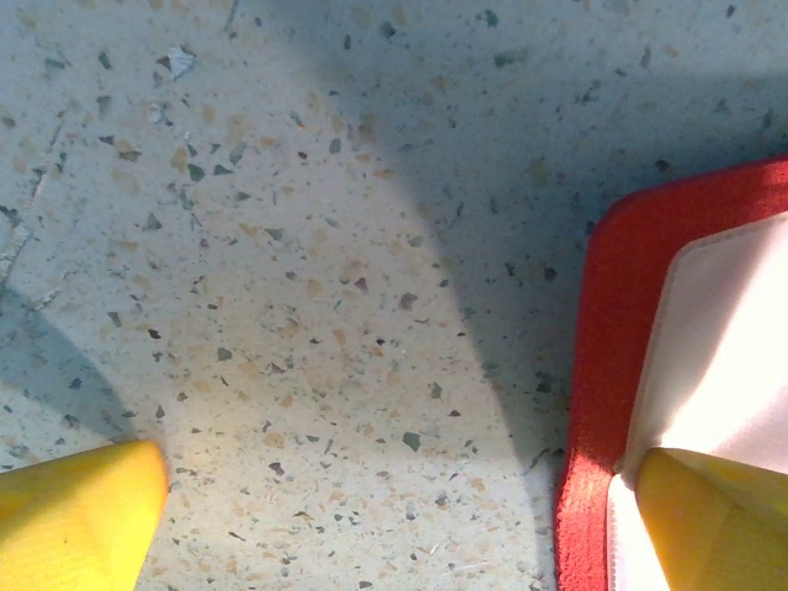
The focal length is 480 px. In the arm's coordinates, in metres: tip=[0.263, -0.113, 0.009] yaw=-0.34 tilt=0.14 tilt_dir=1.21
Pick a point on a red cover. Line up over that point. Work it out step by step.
Red cover: at (633, 246)
Spot straight below the gripper: (400, 465)
Offset right in the picture ~ 0.037 m
Offset up in the picture ~ 0.044 m
Picture right, in the arm's axes = (cos(yaw), sin(yaw)) = (cos(-0.34), sin(-0.34)) = (0.943, -0.333)
Picture up, in the arm's axes = (-sin(yaw), cos(yaw)) = (0.333, 0.943)
Move = offset right * picture right + offset up * picture up = 0.037 * (0.943, -0.333) + 0.044 * (0.333, 0.943) = (0.050, 0.029) m
Goal = tip + move = (0.263, -0.113) + (0.050, 0.029) = (0.313, -0.084) m
Distance to move = sqrt(0.050**2 + 0.029**2) = 0.058 m
Lined up already (within 0.02 m)? 0.058 >= 0.02, so no
